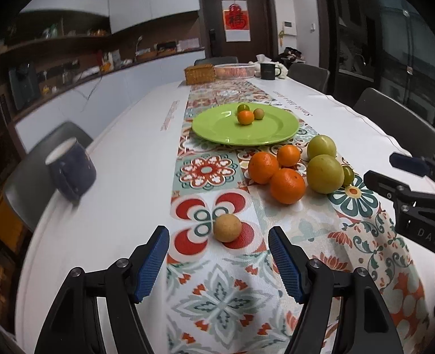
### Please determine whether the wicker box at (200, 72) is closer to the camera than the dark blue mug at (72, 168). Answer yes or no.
No

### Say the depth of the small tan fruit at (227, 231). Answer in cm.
15.3 cm

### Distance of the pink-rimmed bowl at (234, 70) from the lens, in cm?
82.1 cm

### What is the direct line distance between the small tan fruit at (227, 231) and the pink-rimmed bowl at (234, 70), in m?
0.919 m

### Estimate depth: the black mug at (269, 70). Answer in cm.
78.5 cm

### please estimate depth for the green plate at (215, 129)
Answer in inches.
13.4 in

